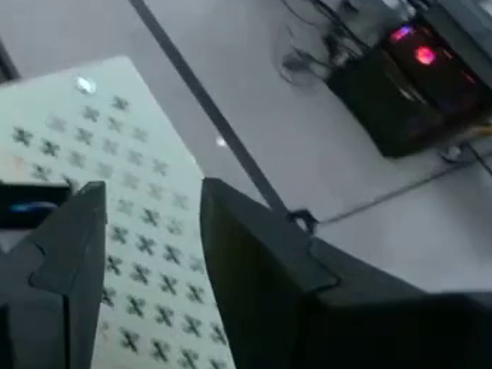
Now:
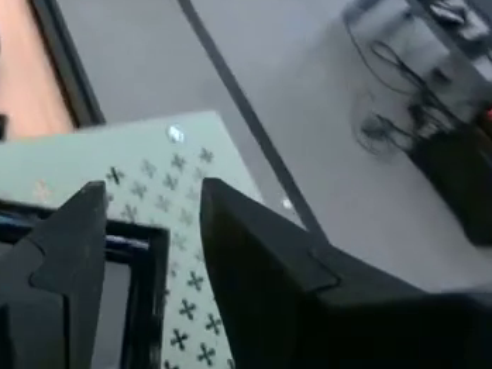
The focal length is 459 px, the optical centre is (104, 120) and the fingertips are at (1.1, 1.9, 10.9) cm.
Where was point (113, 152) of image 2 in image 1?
[18, 112]
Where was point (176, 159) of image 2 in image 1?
[89, 112]
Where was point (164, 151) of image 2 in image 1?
[74, 104]
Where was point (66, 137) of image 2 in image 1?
out of view
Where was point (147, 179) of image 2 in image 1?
[58, 136]
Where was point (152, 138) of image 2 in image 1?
[60, 92]
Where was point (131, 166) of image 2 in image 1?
[39, 124]
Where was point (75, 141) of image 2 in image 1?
out of view
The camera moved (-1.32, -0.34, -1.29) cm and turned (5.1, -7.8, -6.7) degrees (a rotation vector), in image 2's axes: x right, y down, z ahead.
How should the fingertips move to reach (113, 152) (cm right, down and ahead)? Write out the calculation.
Match in image 1: (18, 112)
Lens distortion: small
With the camera's turn undone = (18, 112) rotated by (-5.1, 7.8, 6.7) degrees = (80, 146)
Parallax in x = 80 - 113 = -33 px
Pixels from centre = 80 - 104 = -24 px
Depth = (focal length * move right - pixels from centre * move ahead) / parallax = (459 * (-1.32) - (-24) * (-1.29)) / (-33) = (-605.88 - 30.96) / (-33) = -636.84 / (-33) = 19.3 cm
Right of the camera = (x - centre x) * depth / focal length = (113 - 104) * 19.3 / 459 = 0.4 cm
Down from the camera = (y - centre y) * depth / focal length = (152 - 120) * 19.3 / 459 = 1.3 cm
Offset = (right, down, depth) - fingertips = (0.4, 1.3, 19.3) - (1.1, 1.9, 10.9) = (-0.7, -0.6, 8.4) cm
Between the fingers? no
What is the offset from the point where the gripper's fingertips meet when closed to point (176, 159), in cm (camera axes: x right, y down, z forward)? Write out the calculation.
Match in image 1: (89, 112)
Lens distortion: small
With the camera's turn undone = (89, 112) rotated by (-5.1, 7.8, 6.7) degrees = (150, 155)
Parallax in x = 150 - 176 = -26 px
Pixels from centre = 150 - 104 = 46 px
Depth = (focal length * move right - pixels from centre * move ahead) / parallax = (459 * (-1.32) - 46 * (-1.29)) / (-26) = (-605.88 - (-59.34)) / (-26) = -546.54 / (-26) = 21.0 cm
Right of the camera = (x - centre x) * depth / focal length = (176 - 104) * 21.0 / 459 = 3.3 cm
Down from the camera = (y - centre y) * depth / focal length = (159 - 120) * 21.0 / 459 = 1.8 cm
Offset = (right, down, depth) - fingertips = (3.3, 1.8, 21.0) - (1.1, 1.9, 10.9) = (2.2, -0.1, 10.1) cm
Between the fingers? no
